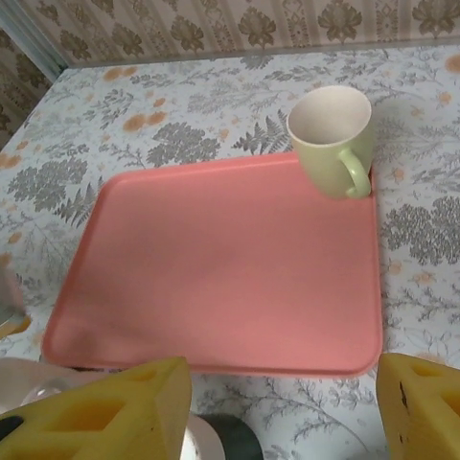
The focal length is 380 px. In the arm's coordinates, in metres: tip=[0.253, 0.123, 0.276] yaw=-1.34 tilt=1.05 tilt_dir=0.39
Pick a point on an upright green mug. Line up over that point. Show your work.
Upright green mug: at (331, 129)
Spot straight below the gripper: (367, 442)
Error right in the picture: about 0.008 m, after correcting for the viewing angle (in raw pixels, the point is left of the landing spot)
Error up in the picture: about 0.290 m
Picture right, in the arm's axes = (cos(yaw), sin(yaw)) = (cos(-1.34), sin(-1.34)) = (0.229, -0.973)
Picture up, in the arm's axes = (-sin(yaw), cos(yaw)) = (0.973, 0.229)
Move = error right * picture right + error up * picture up = 0.008 * (0.229, -0.973) + 0.290 * (0.973, 0.229) = (0.284, 0.059) m
Target = tip + move = (0.253, 0.123) + (0.284, 0.059) = (0.537, 0.182) m
Length of the move = sqrt(0.284^2 + 0.059^2) = 0.290 m
Lined up before the move (within 0.02 m)? 0.290 >= 0.02, so no
